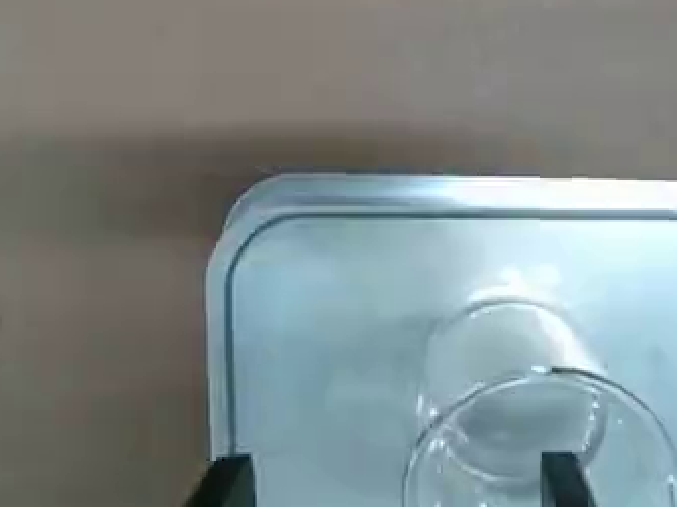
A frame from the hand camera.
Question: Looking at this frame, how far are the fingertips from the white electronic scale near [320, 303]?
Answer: ~57 millimeters

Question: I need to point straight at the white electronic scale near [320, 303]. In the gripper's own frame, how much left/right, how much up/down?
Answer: 23 millimeters to the left / 24 millimeters up

